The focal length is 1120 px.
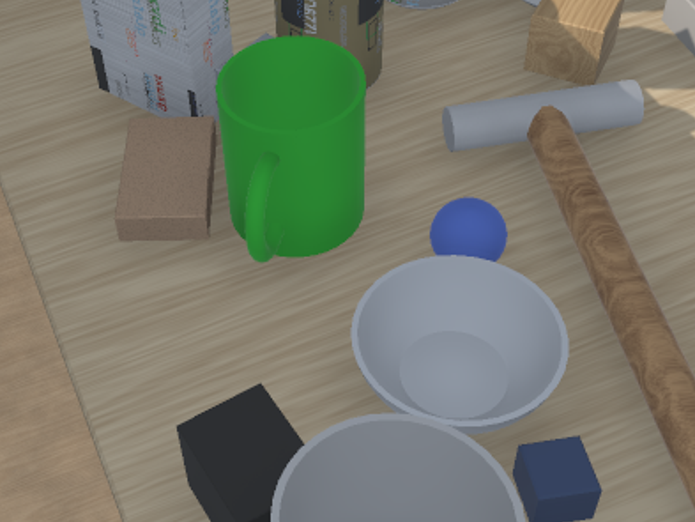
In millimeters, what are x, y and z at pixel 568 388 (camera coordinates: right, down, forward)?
(106, 62, 575)

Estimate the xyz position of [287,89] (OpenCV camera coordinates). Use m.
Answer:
(-0.034, -0.097, 0.632)

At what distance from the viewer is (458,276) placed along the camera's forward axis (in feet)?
1.926

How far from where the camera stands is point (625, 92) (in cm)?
67.6

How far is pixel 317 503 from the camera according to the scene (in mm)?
456

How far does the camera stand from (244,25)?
0.764 metres

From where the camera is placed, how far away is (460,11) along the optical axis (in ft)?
2.526

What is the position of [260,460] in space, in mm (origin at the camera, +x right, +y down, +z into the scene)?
(-37, 86, 485)

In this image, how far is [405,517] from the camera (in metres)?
0.486

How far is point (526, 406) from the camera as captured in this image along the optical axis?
526mm

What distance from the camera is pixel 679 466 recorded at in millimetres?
530

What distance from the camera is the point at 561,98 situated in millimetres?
673
